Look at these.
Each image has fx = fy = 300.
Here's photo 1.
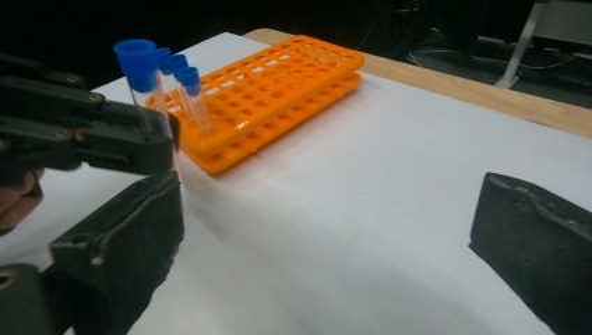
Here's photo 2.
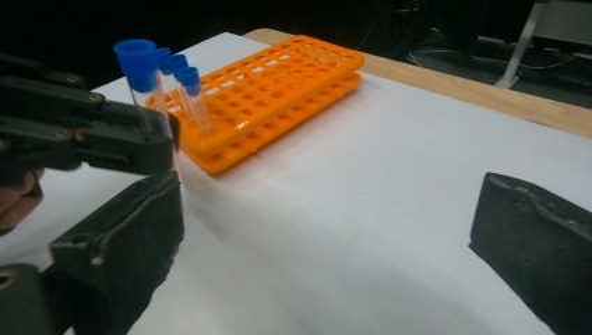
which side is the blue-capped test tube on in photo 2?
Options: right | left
left

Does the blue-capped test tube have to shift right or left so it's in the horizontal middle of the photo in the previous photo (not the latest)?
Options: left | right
right

